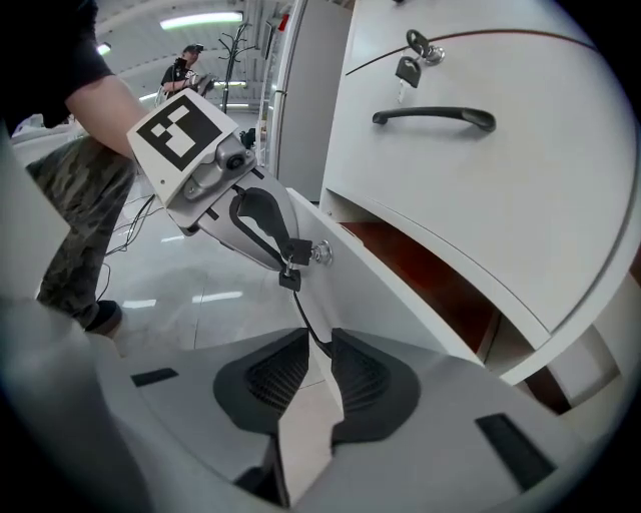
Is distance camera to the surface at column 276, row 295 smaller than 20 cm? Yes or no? no
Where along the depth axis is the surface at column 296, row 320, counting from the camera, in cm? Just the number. 32.7
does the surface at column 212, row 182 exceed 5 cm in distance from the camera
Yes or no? yes
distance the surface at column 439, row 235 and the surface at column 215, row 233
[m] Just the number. 0.190
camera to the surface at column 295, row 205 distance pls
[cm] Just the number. 16.8
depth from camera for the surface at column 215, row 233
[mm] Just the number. 123
